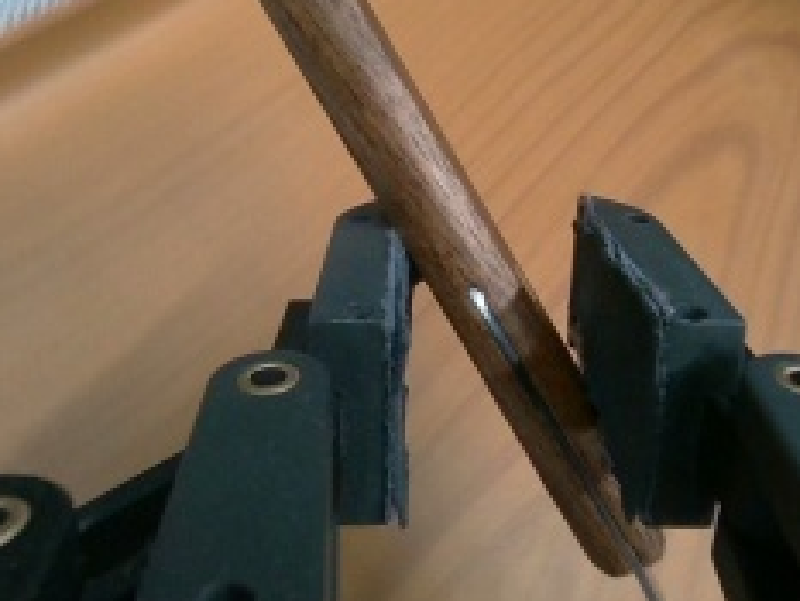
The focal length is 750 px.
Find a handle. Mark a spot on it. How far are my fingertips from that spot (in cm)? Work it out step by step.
Where the fingertips would meet: pixel (493, 256), depth ≈ 11.2 cm
Handle: pixel (386, 125), depth ≈ 8.8 cm
Ahead = object depth − fingertip depth = 8.8 − 11.2 = -2.4 cm
Right of the fingertips ≈ -1.5 cm
Down from the fingertips ≈ -1.7 cm
Straight-line distance = √(ahead² + right² + down²) = √((-2.4)² + (-1.5)² + (-1.7)²) = 3.3 cm
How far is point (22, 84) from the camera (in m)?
0.15
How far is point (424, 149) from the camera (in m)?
0.09
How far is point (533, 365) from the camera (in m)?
0.09
